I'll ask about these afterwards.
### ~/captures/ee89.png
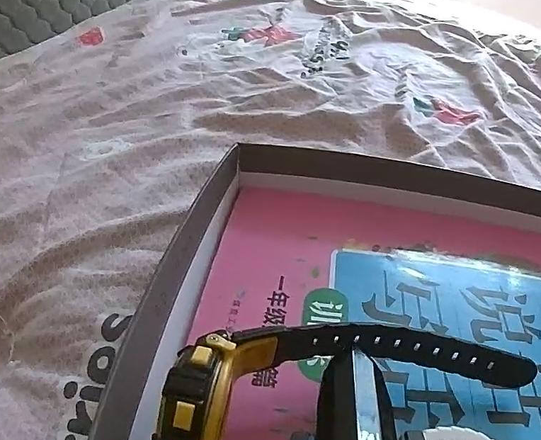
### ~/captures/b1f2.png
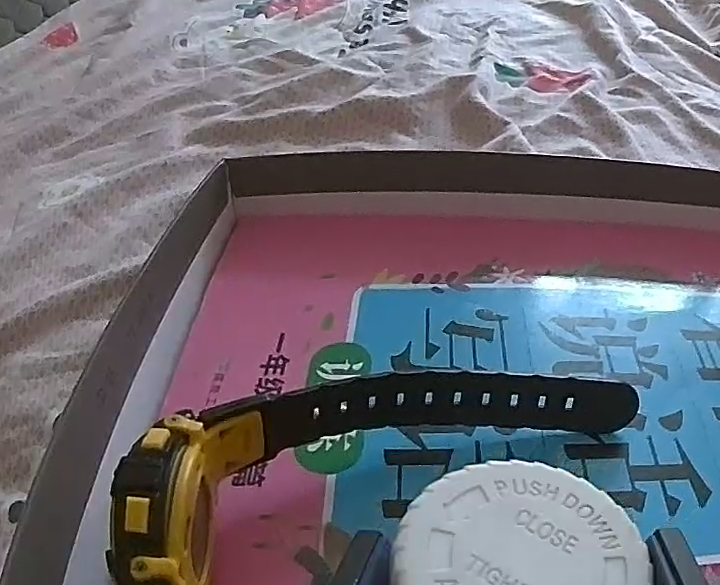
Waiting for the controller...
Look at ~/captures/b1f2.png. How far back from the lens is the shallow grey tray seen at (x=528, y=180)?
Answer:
~24.8 centimetres
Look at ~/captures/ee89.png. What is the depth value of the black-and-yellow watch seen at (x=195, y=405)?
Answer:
~10.5 centimetres
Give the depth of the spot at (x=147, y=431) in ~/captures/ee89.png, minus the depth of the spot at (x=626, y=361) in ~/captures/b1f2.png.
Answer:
-5.2 centimetres
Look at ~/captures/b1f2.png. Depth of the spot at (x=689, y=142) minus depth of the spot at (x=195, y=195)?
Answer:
~9.9 centimetres
